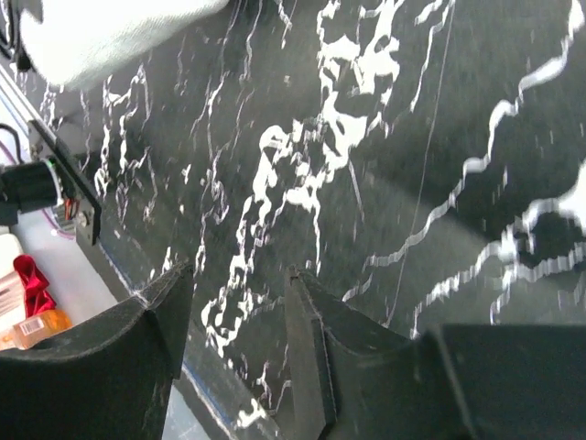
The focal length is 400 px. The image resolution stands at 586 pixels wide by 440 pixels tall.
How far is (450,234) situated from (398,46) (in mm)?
86

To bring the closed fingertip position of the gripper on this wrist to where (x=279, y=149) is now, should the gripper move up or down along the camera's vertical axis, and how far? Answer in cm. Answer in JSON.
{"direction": "up", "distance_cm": 6.1}

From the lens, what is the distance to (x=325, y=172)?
0.220 meters

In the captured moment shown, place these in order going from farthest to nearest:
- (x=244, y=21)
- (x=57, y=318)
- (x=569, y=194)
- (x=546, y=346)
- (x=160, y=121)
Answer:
(x=57, y=318) > (x=160, y=121) > (x=244, y=21) > (x=569, y=194) > (x=546, y=346)

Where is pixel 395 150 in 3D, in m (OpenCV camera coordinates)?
(0.047, -0.032, 0.191)

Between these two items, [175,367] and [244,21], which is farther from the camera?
[244,21]

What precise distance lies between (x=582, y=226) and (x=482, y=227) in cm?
3.3

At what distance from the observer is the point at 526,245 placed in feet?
0.547

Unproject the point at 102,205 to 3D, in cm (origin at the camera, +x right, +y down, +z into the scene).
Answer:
(-22.1, -1.6, 44.0)

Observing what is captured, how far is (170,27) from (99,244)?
1.144 ft

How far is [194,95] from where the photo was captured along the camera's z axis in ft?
0.903

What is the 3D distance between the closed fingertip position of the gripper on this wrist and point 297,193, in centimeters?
10.0

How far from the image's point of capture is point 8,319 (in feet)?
2.562

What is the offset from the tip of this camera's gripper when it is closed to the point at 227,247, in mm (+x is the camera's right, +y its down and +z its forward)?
(-28, 1, 152)

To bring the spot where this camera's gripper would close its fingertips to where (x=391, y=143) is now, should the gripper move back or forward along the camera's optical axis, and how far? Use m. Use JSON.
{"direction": "forward", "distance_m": 0.044}

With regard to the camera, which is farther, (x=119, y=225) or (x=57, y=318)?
(x=57, y=318)

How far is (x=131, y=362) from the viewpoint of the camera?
7.3 cm

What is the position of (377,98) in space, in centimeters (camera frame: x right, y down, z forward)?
(3.9, -5.7, 19.0)

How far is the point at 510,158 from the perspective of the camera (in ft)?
0.531

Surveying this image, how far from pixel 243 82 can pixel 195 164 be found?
82 millimetres

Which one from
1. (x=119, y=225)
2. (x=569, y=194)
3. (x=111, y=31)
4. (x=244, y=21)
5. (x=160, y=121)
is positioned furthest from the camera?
(x=119, y=225)

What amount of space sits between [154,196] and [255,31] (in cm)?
18.5

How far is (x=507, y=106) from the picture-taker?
0.516 feet

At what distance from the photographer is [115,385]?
0.211ft

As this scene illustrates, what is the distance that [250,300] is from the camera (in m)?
0.299

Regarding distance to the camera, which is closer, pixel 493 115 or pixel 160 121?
pixel 493 115

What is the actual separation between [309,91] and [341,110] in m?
0.022
